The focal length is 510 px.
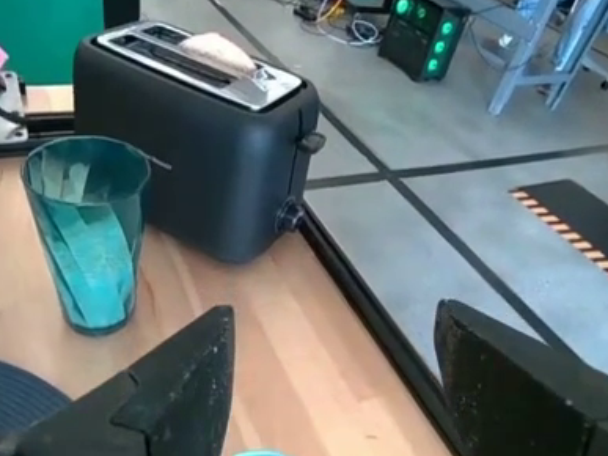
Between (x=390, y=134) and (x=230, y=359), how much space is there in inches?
108.09

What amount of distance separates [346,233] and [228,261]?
149.4cm

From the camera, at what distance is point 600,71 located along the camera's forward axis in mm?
3961

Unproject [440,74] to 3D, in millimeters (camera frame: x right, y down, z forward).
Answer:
(908, -1021, 3490)

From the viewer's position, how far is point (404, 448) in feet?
1.358

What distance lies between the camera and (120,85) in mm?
469

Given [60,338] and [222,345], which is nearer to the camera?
[222,345]

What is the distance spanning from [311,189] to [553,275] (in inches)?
40.52

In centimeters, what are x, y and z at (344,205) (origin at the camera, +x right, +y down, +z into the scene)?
(16.8, -9.4, 215.4)

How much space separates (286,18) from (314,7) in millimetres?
229

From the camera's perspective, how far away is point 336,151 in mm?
2491

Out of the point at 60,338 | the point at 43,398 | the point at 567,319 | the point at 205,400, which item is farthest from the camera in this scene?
the point at 567,319

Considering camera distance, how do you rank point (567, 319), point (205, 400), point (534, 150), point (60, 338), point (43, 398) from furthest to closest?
point (534, 150), point (567, 319), point (60, 338), point (43, 398), point (205, 400)

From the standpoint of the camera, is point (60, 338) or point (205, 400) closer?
point (205, 400)

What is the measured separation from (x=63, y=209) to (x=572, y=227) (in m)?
2.458

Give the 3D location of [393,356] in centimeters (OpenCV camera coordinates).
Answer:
(8.4, 12.0, 48.0)

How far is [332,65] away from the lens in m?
3.378

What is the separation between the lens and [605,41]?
494.6 centimetres

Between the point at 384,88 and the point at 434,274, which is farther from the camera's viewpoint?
the point at 384,88

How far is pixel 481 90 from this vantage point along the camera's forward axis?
3.485m

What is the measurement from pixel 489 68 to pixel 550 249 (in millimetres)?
1888

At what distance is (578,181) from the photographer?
273.7 cm

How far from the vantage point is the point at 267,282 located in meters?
0.534
